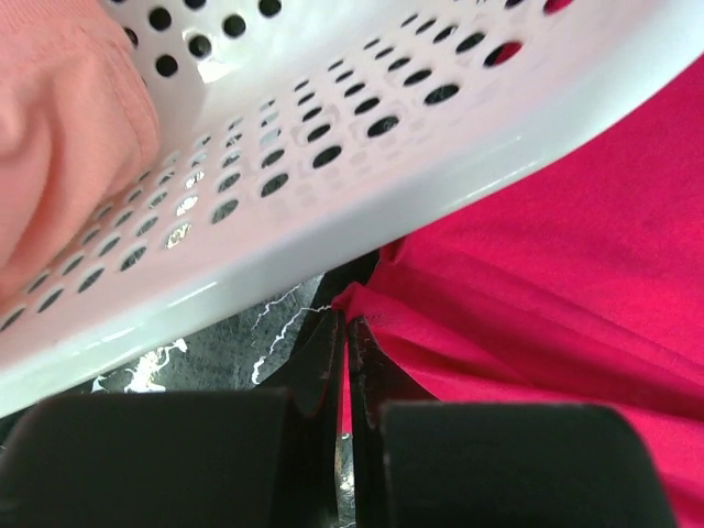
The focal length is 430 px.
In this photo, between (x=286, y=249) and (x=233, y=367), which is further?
(x=233, y=367)

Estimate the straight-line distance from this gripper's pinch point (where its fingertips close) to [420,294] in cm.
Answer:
3.5

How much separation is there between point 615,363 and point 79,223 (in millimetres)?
206

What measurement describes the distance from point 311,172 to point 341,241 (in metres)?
0.017

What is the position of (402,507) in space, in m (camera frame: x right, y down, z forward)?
(0.003, 0.017, 0.030)

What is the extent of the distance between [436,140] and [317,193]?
0.019 metres

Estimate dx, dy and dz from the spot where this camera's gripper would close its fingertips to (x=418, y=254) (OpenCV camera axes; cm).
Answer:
(2.7, -2.4, 1.5)

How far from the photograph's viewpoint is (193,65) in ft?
0.432

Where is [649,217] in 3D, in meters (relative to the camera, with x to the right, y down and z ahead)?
(0.112, -0.019, 0.160)

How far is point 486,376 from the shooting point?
17.7 centimetres

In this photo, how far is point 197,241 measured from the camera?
74mm

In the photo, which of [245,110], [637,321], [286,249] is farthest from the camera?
[637,321]

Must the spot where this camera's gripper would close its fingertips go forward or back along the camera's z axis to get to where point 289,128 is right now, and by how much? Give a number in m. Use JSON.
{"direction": "back", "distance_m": 0.054}

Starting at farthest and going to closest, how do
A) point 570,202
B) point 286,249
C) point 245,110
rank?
point 570,202, point 245,110, point 286,249

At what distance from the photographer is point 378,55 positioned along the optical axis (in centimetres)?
10.3

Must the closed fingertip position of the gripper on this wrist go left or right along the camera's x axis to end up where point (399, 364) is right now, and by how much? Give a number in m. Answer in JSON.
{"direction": "right", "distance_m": 0.020}

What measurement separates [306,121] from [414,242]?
7.5cm

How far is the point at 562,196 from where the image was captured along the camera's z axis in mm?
156

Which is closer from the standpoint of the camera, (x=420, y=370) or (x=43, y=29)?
(x=43, y=29)

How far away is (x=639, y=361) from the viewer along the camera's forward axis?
18.8cm

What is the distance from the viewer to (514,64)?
0.066m

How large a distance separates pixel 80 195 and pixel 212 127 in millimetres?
45

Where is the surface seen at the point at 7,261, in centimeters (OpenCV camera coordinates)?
(-7.6, -0.1, 9.3)

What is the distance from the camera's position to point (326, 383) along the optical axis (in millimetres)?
84

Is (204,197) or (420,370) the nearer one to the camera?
(204,197)

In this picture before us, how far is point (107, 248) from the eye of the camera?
0.096 m

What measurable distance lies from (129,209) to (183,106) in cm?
4.3
